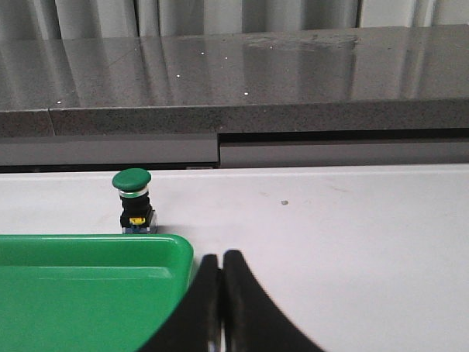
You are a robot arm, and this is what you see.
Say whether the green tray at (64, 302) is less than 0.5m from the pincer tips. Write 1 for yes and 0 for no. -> 1
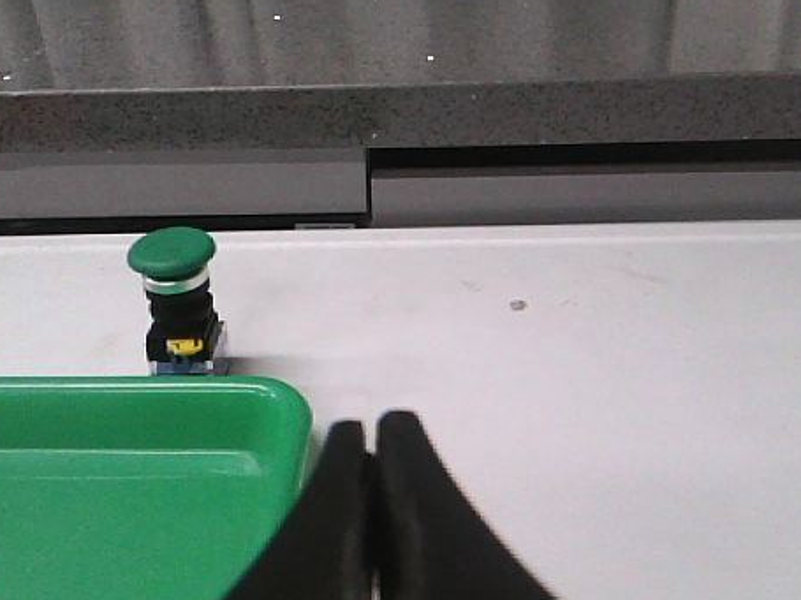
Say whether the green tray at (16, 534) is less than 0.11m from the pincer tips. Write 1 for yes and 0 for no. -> 0
